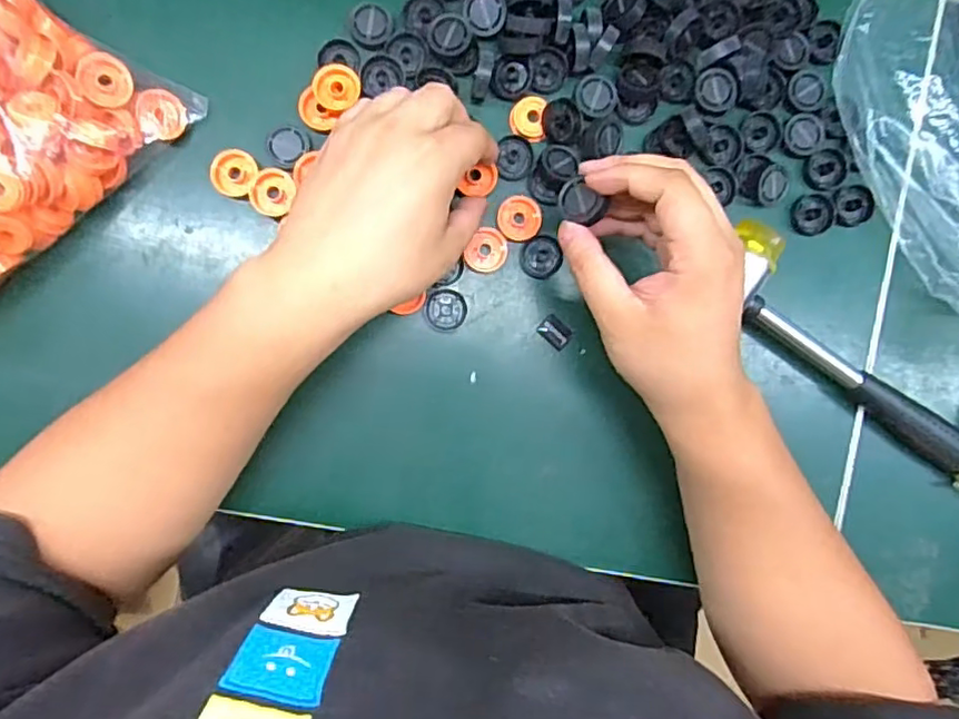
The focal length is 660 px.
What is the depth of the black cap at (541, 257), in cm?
39.5
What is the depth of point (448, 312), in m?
0.391
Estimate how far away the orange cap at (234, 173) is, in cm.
37.5
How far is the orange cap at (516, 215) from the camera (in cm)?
38.9
